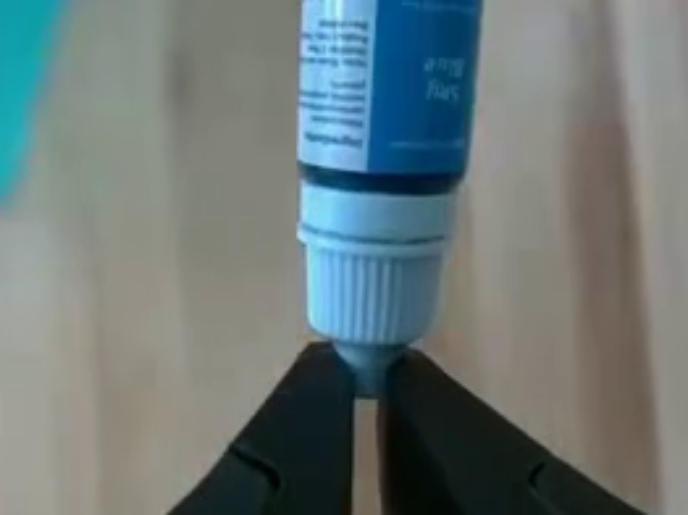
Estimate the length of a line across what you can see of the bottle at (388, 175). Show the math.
Actual span ≈ 1.7 cm
Edge pixels: (300, 172), (460, 178)
Apparent span = √((460 - 300)² + (178 - 172)²) = 160 px
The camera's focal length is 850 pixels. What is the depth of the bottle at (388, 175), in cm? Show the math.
Distance from the camera = focal length × actual span / apparent span = 850 × 1.7 / 160 = 9.0 cm
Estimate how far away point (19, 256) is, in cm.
27.1
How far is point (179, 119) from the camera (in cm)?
26.1
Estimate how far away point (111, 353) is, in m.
0.260
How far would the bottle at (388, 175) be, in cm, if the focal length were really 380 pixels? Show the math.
Distance from the camera = focal length × actual span / apparent span = 380 × 1.7 / 160 = 4.0 cm
